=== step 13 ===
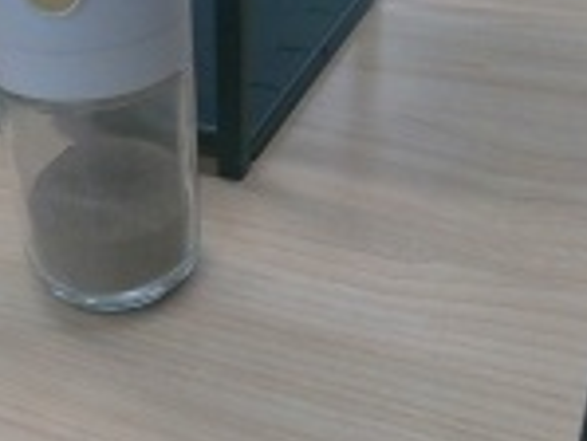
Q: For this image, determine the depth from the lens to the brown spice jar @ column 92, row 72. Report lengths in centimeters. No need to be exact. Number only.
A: 25
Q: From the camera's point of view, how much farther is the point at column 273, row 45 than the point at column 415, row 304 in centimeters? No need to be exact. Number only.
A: 14
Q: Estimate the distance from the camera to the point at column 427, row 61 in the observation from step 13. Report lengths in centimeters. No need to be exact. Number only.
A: 49
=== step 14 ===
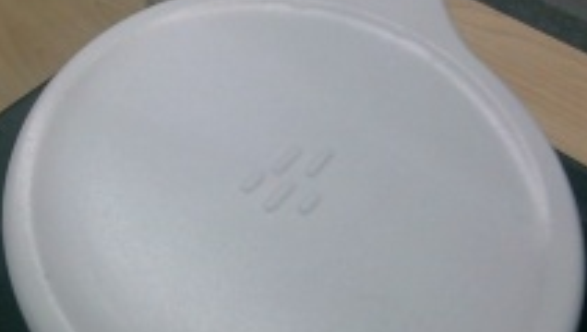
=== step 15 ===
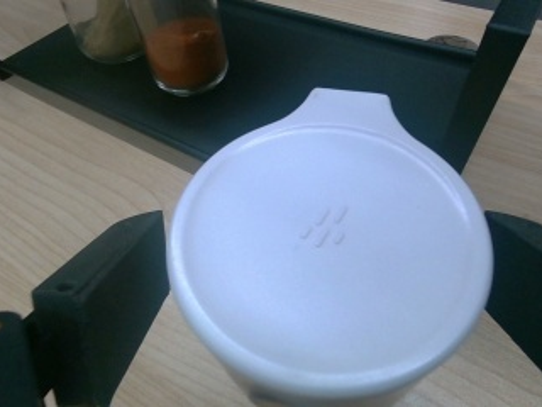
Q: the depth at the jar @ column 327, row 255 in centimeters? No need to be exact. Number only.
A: 8
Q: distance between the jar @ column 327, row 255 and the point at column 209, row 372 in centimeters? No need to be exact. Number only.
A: 16
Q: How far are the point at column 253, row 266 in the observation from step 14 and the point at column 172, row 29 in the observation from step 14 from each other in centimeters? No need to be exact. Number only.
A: 4
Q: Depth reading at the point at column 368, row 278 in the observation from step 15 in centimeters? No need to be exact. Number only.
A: 8
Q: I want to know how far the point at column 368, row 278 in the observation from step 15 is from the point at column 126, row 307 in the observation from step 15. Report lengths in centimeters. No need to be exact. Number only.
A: 5
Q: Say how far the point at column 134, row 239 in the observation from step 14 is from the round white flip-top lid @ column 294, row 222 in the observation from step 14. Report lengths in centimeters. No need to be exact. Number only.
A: 2
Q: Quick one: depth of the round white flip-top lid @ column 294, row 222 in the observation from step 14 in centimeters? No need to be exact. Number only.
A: 7
